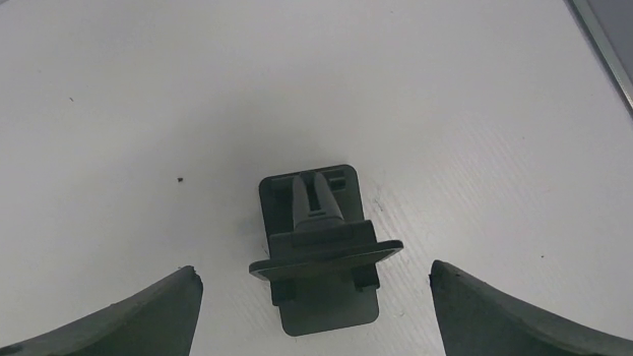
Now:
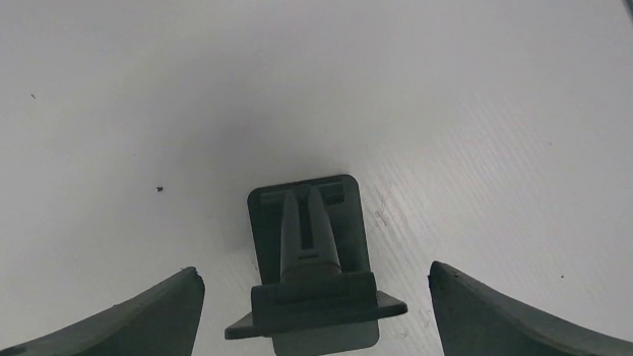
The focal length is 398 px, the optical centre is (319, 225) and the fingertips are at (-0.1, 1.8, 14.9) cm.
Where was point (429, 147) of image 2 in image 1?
[421, 148]
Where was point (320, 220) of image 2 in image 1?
[325, 191]
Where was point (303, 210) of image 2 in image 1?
[309, 188]
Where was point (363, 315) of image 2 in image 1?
[364, 247]
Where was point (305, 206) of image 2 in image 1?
[311, 184]
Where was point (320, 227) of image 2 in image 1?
[325, 195]
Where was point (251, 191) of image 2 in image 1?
[262, 180]
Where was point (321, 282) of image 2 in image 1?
[329, 229]
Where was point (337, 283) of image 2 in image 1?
[342, 229]
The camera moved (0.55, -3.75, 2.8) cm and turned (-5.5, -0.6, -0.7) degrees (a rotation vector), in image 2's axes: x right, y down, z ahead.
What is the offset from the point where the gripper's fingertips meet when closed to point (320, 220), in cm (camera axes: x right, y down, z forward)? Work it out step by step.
Match in image 1: (325, 191)
Lens distortion: small
Corrected for the turn = (325, 191) rotated by (5.5, 0.6, 0.7) degrees = (330, 152)
Shift in y = 152 - 220 = -68 px
Pixels from centre = 152 - 225 = -73 px
Depth = (focal length * move down - pixels from centre * move ahead) / shift = (398 * (-3.75) - (-73) * 2.8) / (-68) = (-1492.5 - (-204.4)) / (-68) = -1288.1 / (-68) = 18.9 cm
Right of the camera = (x - centre x) * depth / focal length = (320 - 319) * 18.9 / 398 = 0.0 cm
Down from the camera = (y - centre y) * depth / focal length = (220 - 225) * 18.9 / 398 = -0.2 cm
Offset = (right, down, depth) - fingertips = (0.0, -0.2, 18.9) - (-0.1, 1.8, 14.9) = (0.1, -2.0, 4.0) cm
Is that point where the fingertips would close? no
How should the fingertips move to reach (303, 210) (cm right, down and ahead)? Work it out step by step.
Match in image 1: (309, 188)
Lens distortion: small
Corrected for the turn = (309, 188) rotated by (5.5, 0.6, 0.7) degrees = (314, 149)
Shift in y = 149 - 210 = -61 px
Pixels from centre = 149 - 225 = -76 px
Depth = (focal length * move down - pixels from centre * move ahead) / shift = (398 * (-3.75) - (-76) * 2.8) / (-61) = (-1492.5 - (-212.8)) / (-61) = -1279.7 / (-61) = 21.0 cm
Right of the camera = (x - centre x) * depth / focal length = (303 - 319) * 21.0 / 398 = -0.8 cm
Down from the camera = (y - centre y) * depth / focal length = (210 - 225) * 21.0 / 398 = -0.8 cm
Offset = (right, down, depth) - fingertips = (-0.8, -0.8, 21.0) - (-0.1, 1.8, 14.9) = (-0.7, -2.6, 6.1) cm
Is that point where the fingertips would close? no
